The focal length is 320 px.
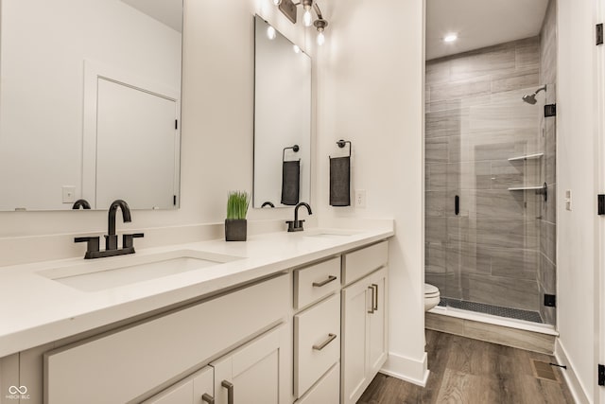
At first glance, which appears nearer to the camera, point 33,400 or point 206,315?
point 33,400

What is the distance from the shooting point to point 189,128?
1389 millimetres

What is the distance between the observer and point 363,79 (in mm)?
2074

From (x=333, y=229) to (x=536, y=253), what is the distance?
6.73 ft

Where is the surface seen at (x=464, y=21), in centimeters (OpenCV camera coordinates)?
(142, -158, 280)

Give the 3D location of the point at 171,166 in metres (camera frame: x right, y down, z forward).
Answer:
(-0.54, -0.14, 1.32)

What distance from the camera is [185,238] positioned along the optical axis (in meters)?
1.35

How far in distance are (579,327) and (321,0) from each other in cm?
251

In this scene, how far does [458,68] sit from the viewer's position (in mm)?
3328

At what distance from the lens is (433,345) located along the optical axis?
2.33m

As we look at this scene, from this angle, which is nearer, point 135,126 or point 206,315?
point 206,315

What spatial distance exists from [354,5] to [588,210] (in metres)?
1.79

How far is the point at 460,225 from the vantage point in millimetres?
3174

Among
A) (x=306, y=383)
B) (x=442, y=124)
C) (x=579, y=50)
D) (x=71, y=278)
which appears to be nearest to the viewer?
(x=71, y=278)

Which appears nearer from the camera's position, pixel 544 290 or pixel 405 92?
pixel 405 92

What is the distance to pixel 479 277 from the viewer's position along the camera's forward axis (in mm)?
3102

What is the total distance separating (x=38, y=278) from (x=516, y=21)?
3.66m

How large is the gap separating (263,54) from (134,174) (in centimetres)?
103

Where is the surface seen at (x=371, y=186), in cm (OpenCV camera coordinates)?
(44, -10, 205)

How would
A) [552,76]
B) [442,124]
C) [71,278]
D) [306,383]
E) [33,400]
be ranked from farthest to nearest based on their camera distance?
1. [442,124]
2. [552,76]
3. [306,383]
4. [71,278]
5. [33,400]

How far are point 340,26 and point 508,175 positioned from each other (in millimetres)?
2043

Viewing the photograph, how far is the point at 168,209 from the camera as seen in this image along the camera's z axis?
131 centimetres

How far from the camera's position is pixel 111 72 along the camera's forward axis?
3.67 feet
